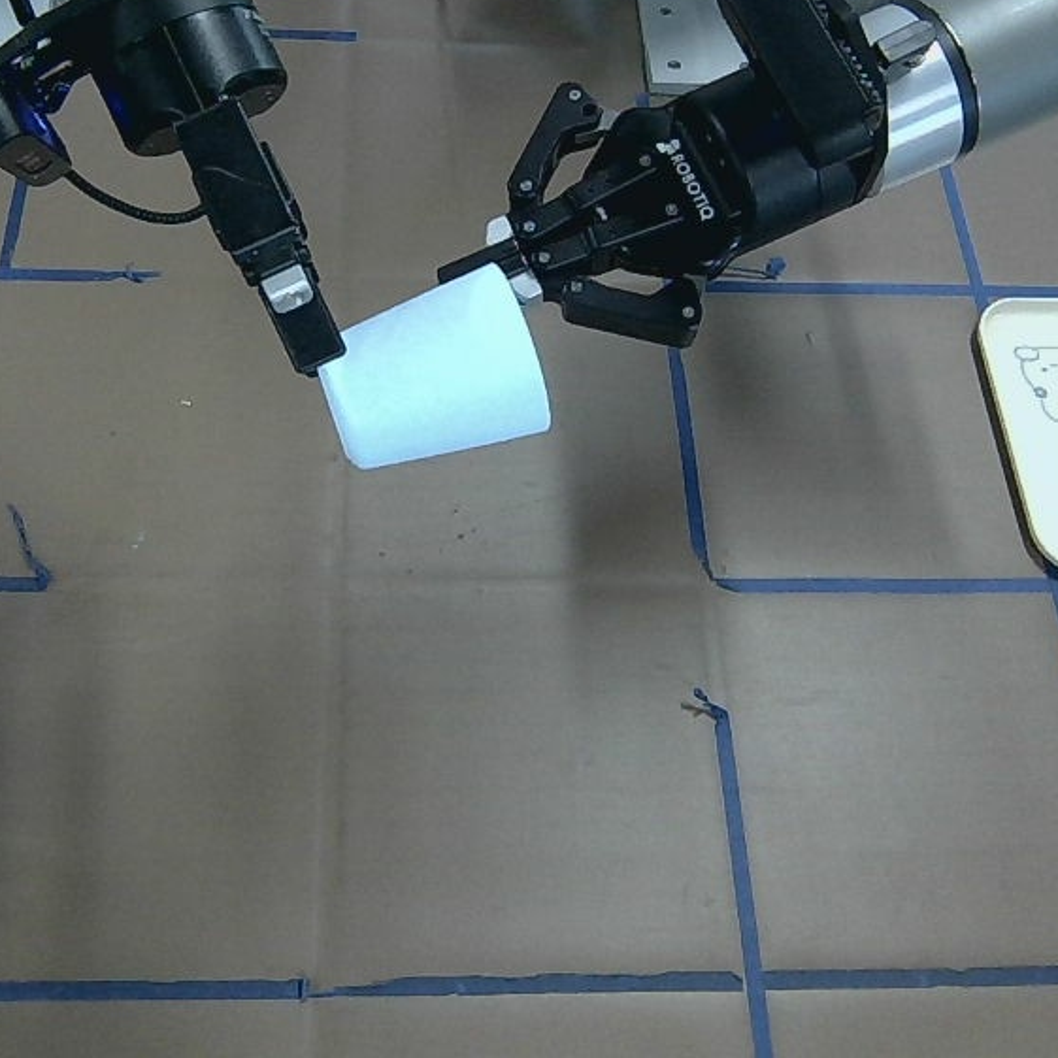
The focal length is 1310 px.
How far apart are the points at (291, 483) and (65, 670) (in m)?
0.186
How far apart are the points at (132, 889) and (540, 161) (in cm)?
48.1
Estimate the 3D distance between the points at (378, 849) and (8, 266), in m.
0.492
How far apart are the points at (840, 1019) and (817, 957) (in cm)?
3.3
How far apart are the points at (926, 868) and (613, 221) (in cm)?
47.1
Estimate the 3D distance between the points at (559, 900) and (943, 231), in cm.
59.1
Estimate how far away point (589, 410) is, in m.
0.927
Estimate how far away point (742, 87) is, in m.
0.553
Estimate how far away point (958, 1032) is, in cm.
73.9
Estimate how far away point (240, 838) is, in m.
0.772
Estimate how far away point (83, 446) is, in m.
0.899
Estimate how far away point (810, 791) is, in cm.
79.9
